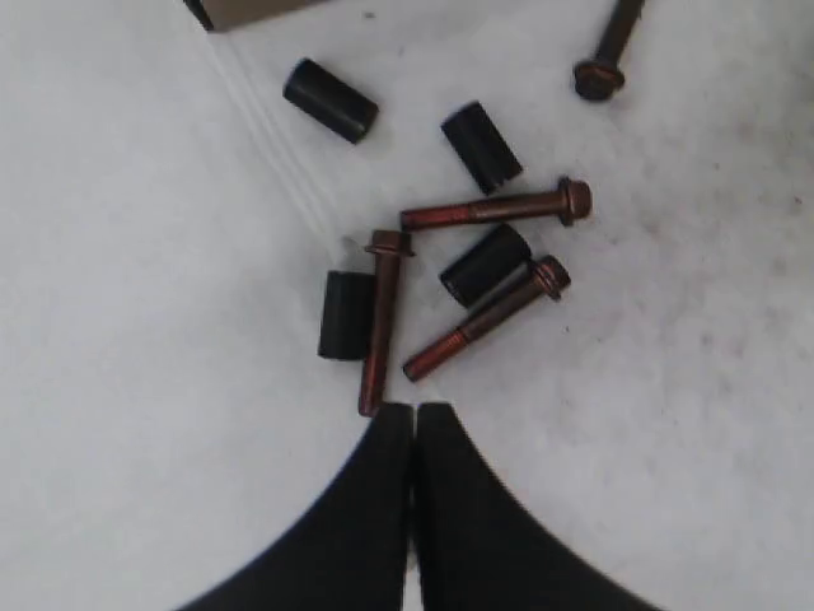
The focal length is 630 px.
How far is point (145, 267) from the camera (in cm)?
24.5
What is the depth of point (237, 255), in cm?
24.7
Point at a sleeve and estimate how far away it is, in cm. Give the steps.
Pixel: (344, 316)
Opposite edges: (342, 359), (353, 272)
Size in pixels = sqrt((353 - 342)^2 + (359 - 272)^2) = 88 px
Physical size: about 3.3 cm
Depth = focal length * physical size / size in pixels = 630 * 3.3 / 88 = 23.6 cm
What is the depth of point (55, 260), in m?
0.242
